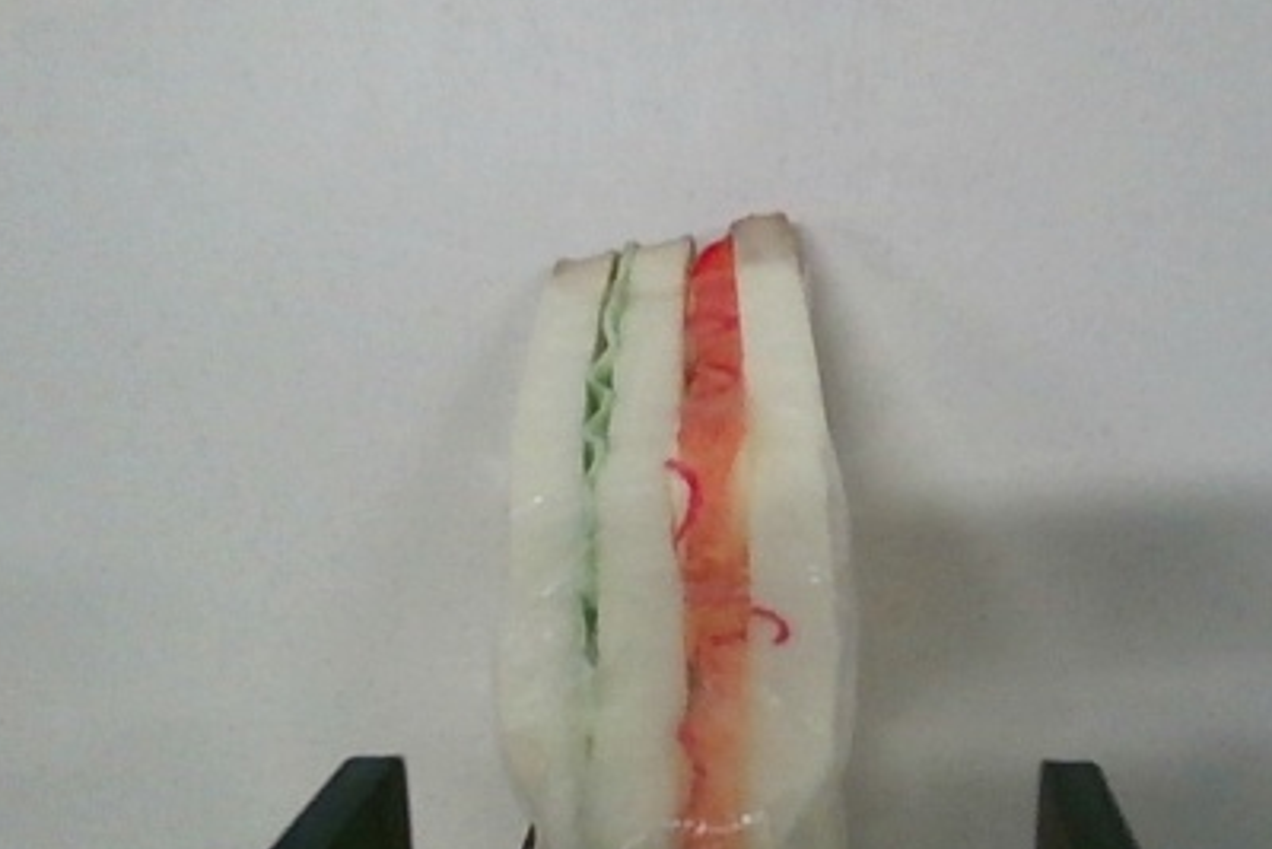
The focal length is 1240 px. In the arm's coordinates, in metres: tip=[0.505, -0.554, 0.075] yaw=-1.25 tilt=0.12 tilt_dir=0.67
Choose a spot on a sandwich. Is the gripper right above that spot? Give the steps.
Sandwich: pixel (672, 701)
Where the gripper would land: (731, 793)
Offset right in the picture ≈ -0.008 m
Offset up in the picture ≈ 0.012 m
Picture right, in the arm's axes = (cos(yaw), sin(yaw)) = (cos(-1.25), sin(-1.25)) = (0.315, -0.949)
Picture up, in the arm's axes = (-sin(yaw), cos(yaw)) = (0.949, 0.315)
Move = offset right × picture right + offset up × picture up = -0.008 × (0.315, -0.949) + 0.012 × (0.949, 0.315) = (0.009, 0.011) m
Goal = tip + move = (0.505, -0.554) + (0.009, 0.011) = (0.514, -0.543) m
Length of the move = √(0.009² + 0.011²) = 0.014 m
Lined up (within 0.02 m)? 0.014 < 0.02, so yes
